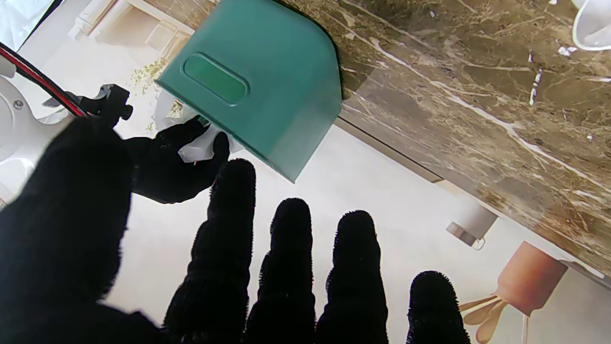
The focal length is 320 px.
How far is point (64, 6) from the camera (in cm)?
103.1
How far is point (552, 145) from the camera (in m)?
0.255
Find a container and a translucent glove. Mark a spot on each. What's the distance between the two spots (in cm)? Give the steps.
Container: at (256, 78), depth ~ 32.0 cm
Translucent glove: at (609, 8), depth ~ 13.5 cm
Gap in the image plane ~ 15.6 cm
Depth gap = 32.0 - 13.5 = 18.5 cm
Straight-line distance = sqrt(gap in the image plane**2 + depth gap**2) = sqrt(15.6**2 + 18.5**2) = 24.2 cm
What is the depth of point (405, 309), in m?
0.555
